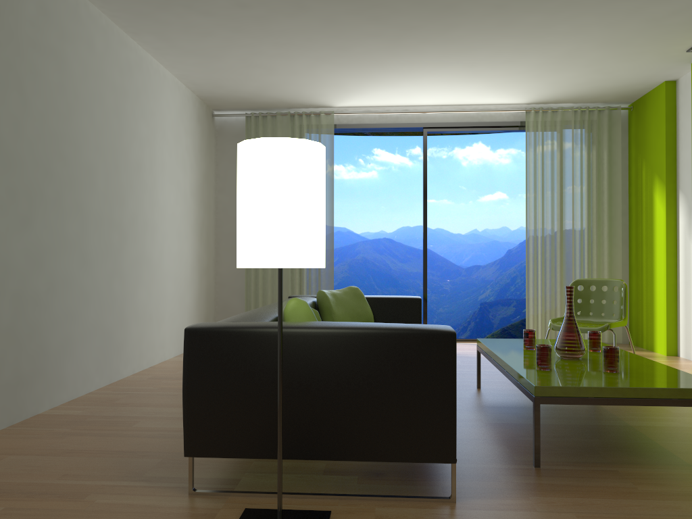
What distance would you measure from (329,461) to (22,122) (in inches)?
97.0

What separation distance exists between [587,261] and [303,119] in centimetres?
350

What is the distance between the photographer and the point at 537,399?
254 cm

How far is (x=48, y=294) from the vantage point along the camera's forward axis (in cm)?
356

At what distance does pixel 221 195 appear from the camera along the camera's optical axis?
22.8 feet

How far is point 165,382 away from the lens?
4.38m

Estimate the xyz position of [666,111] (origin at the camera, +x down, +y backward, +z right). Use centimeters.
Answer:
(-142, -574, 307)

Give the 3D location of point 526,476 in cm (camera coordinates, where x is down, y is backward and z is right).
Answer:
(88, -243, 73)

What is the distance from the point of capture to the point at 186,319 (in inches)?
235

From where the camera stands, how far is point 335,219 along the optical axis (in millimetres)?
12907

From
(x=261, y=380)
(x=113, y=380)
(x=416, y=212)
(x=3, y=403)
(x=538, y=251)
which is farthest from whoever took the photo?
(x=416, y=212)

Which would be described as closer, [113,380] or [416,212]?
[113,380]

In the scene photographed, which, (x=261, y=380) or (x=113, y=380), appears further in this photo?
(x=113, y=380)

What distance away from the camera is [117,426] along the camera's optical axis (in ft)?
10.4

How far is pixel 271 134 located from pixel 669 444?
16.9ft

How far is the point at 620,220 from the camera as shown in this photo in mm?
6487

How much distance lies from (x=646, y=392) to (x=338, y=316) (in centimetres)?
213

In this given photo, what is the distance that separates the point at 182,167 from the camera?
19.1 feet

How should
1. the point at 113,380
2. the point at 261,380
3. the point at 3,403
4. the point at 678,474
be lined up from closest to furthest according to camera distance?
the point at 261,380, the point at 678,474, the point at 3,403, the point at 113,380

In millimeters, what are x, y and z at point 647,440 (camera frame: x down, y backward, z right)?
(888, -2933, 1473)

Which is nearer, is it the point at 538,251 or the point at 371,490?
the point at 371,490

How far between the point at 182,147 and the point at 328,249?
6.33 ft

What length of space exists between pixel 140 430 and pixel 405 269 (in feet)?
33.3
